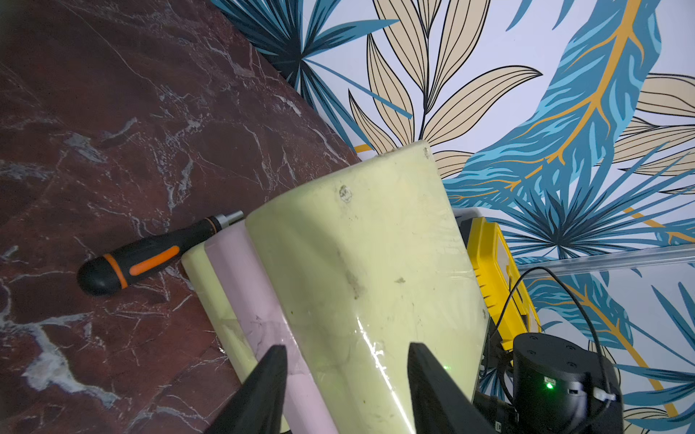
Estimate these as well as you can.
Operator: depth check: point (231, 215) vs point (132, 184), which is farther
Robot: point (231, 215)
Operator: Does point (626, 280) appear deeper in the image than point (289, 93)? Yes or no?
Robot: yes
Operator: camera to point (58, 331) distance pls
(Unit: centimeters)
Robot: 19.9cm
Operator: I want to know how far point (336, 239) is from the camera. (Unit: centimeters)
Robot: 12.9cm
